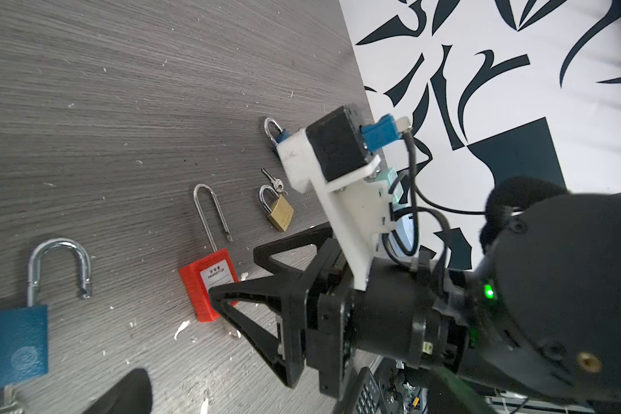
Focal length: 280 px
Q1. Suppose the shackle at pixel <200, 186> gets flicked horizontally so it leaves the picture as soon as possible. Does it go right or left?
A1. left

Q2. If the shackle at pixel <200, 186> were pushed a little toward the right edge of the frame, would it get farther from the centre?
A2. no

